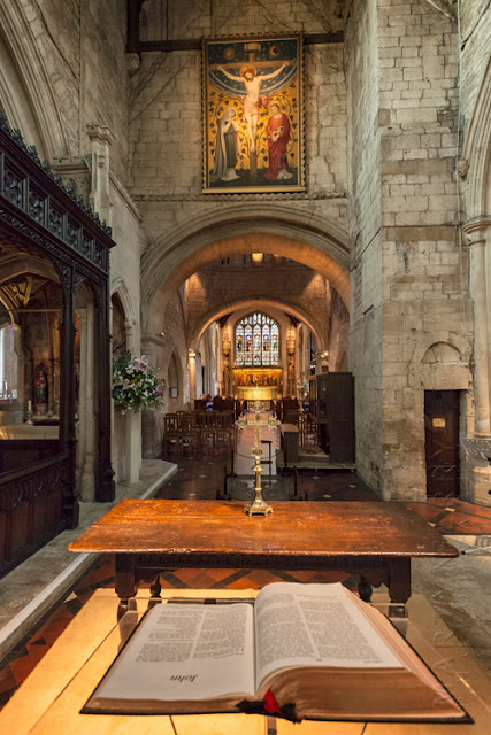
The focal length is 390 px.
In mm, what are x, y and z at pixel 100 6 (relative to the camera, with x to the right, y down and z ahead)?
(-2855, -7126, 7668)

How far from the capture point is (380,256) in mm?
6344

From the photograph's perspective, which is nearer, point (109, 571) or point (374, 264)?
point (109, 571)

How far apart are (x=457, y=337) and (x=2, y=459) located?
22.3 ft

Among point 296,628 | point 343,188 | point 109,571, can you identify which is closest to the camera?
point 296,628

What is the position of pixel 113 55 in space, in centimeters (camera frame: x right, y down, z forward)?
(-279, -659, 822)

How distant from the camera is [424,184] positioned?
6.30 metres

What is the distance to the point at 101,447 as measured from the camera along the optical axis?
537cm

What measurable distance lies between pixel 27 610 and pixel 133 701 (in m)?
2.35

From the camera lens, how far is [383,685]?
1.00 meters

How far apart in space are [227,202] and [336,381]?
4.72 metres

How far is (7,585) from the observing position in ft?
10.2

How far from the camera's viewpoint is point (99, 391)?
17.8ft

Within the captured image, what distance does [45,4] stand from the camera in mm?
5945

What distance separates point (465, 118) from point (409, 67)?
4.16ft

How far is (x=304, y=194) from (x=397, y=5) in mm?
3334

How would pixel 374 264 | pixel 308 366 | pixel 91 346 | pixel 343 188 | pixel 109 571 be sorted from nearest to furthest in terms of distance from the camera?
1. pixel 109 571
2. pixel 91 346
3. pixel 374 264
4. pixel 343 188
5. pixel 308 366

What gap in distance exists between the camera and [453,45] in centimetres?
627

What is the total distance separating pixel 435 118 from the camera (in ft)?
20.7

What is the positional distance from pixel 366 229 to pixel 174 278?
4.61 meters

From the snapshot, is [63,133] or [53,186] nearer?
[53,186]

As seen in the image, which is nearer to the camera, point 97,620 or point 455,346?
point 97,620

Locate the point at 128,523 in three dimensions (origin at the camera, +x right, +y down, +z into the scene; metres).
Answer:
(-0.64, 0.85, 2.13)
